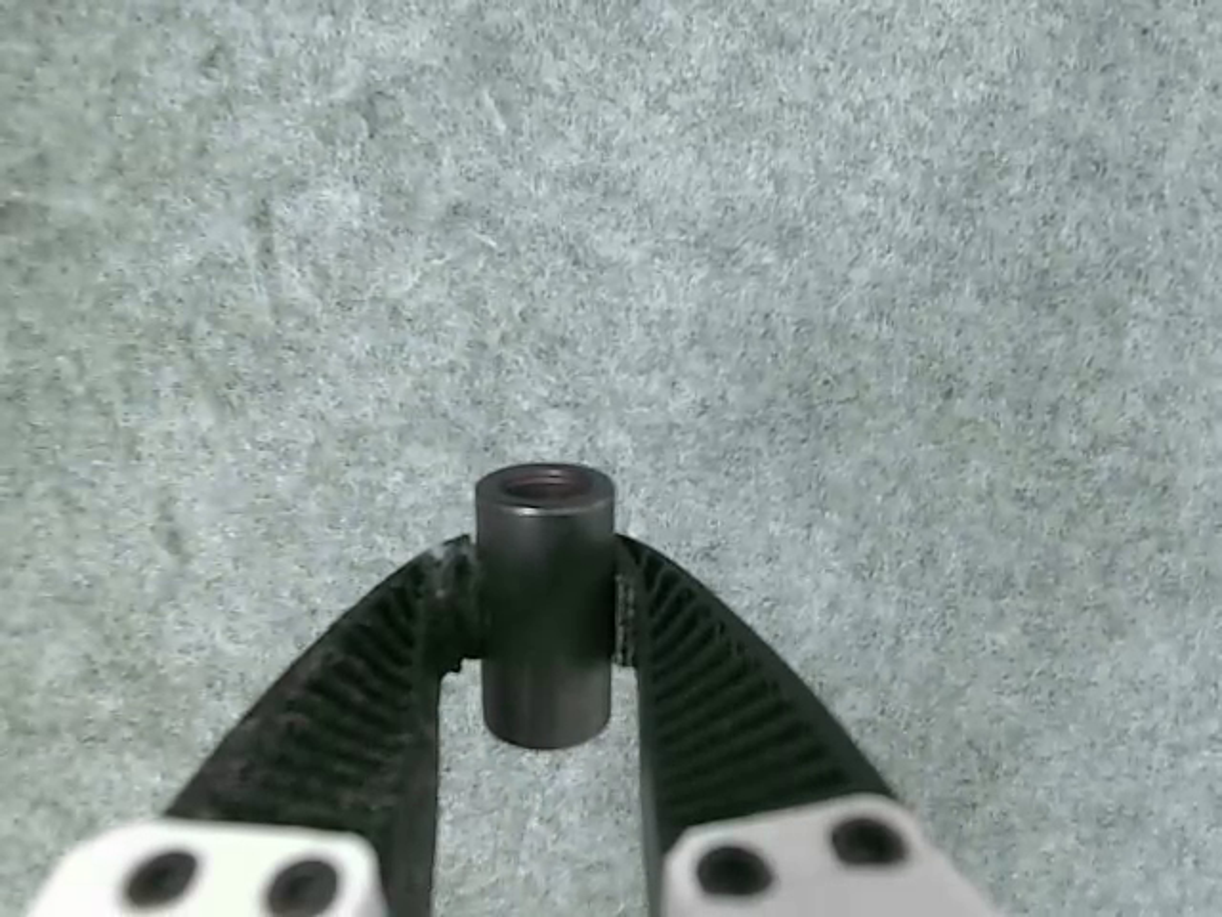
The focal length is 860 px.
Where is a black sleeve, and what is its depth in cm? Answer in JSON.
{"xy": [547, 640], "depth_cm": 12.5}
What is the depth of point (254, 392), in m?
0.199
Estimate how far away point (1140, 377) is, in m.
0.231
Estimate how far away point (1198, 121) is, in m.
0.222
